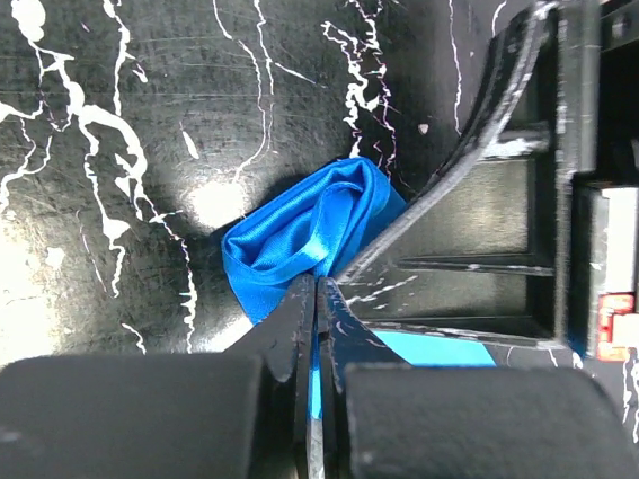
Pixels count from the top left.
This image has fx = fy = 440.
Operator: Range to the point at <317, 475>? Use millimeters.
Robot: about 193 mm
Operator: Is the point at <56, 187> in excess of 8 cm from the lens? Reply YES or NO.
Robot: YES
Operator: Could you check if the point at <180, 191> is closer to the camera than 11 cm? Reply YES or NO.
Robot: NO
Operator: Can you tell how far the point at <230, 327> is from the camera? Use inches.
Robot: about 6.9 in
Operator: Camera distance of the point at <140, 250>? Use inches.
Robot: about 6.2 in
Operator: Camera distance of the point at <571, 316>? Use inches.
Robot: about 5.0 in
